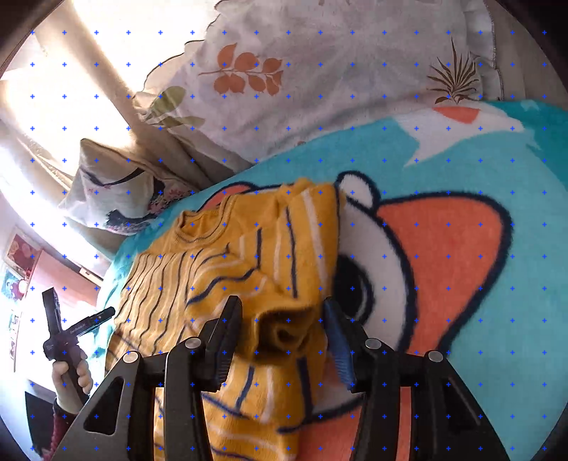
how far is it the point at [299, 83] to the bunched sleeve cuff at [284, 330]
~8.9 inches
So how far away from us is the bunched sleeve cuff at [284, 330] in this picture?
~4.1 inches
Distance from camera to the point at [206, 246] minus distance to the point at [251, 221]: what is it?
~1.4 inches
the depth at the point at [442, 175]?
~5.4 inches
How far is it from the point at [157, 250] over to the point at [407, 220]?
~14.7 inches
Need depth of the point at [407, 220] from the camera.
~5.7 inches
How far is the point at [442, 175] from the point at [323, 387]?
~7.3 inches
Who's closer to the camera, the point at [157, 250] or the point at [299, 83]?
The point at [299, 83]
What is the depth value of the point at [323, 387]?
~4.6 inches
